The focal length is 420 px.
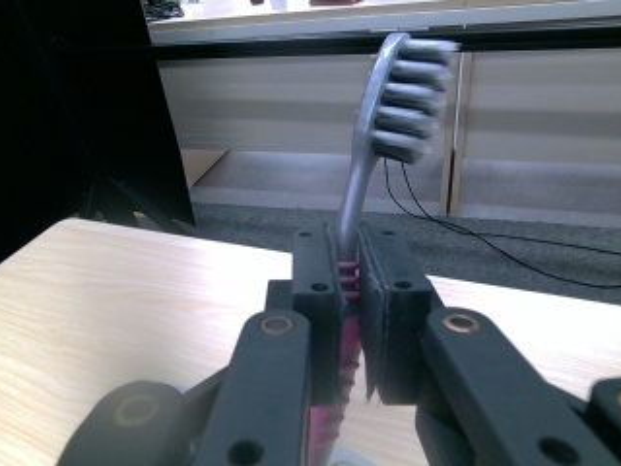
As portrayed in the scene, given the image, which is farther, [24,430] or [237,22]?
[237,22]

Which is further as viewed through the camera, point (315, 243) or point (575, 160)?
point (575, 160)

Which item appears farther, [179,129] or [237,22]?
[179,129]

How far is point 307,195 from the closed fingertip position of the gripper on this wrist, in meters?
1.781

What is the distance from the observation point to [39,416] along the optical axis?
1.215 feet

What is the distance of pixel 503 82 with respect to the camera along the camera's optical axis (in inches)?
50.33

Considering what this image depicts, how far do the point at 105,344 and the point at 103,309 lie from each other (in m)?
0.056

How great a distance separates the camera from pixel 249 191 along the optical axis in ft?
6.536

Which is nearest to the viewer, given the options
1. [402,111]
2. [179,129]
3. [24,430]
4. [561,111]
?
[402,111]

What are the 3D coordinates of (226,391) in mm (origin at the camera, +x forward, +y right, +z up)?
(55, -11, -21)

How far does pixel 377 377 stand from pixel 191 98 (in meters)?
1.788

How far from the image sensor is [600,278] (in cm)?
129.8

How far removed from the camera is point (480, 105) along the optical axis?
4.404ft

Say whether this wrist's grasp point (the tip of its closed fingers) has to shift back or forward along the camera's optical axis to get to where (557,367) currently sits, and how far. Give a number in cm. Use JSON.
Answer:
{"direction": "forward", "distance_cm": 23.2}

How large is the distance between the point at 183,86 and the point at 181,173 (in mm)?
391

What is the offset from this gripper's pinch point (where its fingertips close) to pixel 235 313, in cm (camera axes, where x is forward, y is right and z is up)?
(32.9, -8.6, -7.8)

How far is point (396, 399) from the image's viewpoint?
0.082m

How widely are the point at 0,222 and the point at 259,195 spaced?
1.011 m

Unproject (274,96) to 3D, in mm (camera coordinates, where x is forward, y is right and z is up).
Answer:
(1570, -135, 511)

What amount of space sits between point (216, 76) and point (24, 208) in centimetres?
80.7

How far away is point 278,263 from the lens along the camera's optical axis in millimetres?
497

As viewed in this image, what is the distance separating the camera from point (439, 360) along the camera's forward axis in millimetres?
66

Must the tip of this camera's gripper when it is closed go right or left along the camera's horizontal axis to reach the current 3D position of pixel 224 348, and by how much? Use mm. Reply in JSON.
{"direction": "left", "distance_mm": 91}

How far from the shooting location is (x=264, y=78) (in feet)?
5.049

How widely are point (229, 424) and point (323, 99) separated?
5.082 ft

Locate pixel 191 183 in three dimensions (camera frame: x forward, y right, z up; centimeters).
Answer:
(211.2, -60.0, 24.9)

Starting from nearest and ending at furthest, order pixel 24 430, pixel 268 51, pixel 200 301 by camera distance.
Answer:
pixel 24 430 → pixel 200 301 → pixel 268 51
